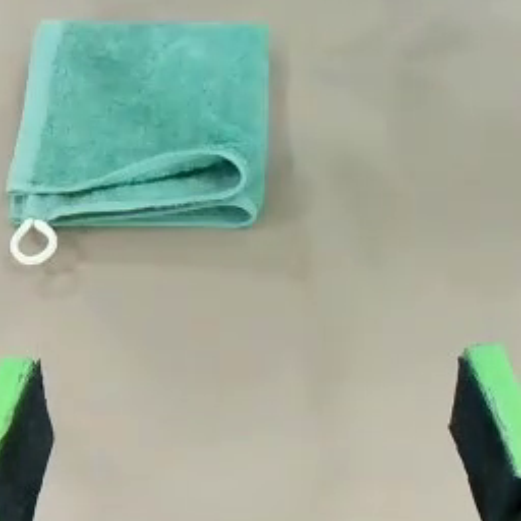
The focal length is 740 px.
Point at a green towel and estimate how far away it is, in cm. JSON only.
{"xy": [145, 119], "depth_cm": 53.0}
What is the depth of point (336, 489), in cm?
37.8
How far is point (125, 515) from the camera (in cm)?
37.0
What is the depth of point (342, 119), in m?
0.528
